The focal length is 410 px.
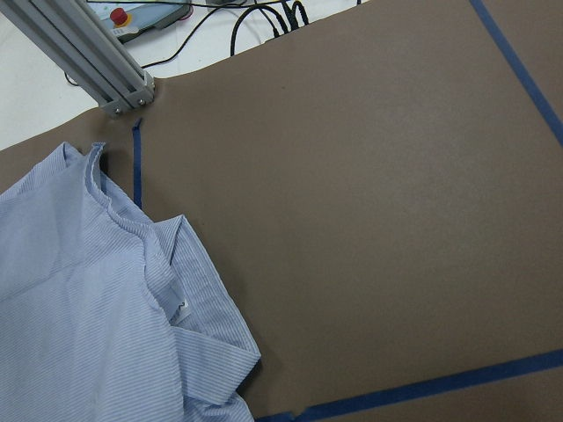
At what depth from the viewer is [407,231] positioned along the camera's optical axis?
1.106ft

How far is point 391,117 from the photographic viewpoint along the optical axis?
39.0 cm

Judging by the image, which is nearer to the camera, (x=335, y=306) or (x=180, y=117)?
(x=335, y=306)

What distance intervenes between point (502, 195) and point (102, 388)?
37.5 centimetres

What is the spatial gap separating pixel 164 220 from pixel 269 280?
0.14 meters

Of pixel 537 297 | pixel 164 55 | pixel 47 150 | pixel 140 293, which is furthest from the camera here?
pixel 164 55

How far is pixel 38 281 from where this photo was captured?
43.9cm

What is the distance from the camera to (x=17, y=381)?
0.39m

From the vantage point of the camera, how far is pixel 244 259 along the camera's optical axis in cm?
37.3

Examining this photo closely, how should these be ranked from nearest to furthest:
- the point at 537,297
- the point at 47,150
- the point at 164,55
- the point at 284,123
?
the point at 537,297 < the point at 284,123 < the point at 47,150 < the point at 164,55

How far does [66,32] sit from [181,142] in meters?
0.15

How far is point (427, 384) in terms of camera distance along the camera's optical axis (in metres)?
0.28

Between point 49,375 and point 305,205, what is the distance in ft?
0.95

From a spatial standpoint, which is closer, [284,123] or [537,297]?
[537,297]

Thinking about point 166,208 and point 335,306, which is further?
point 166,208

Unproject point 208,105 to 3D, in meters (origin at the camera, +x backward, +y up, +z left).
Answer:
(-0.473, 0.122, 0.086)

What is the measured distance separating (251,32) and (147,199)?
37.1 centimetres

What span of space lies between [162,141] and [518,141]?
1.189 feet

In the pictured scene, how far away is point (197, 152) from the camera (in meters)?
0.45

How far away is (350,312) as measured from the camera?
322mm

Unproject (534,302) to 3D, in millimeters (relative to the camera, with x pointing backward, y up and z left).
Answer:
(-287, -66, -178)

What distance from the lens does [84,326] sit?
391 mm

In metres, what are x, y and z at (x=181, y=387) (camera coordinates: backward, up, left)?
(-0.331, -0.145, 0.082)
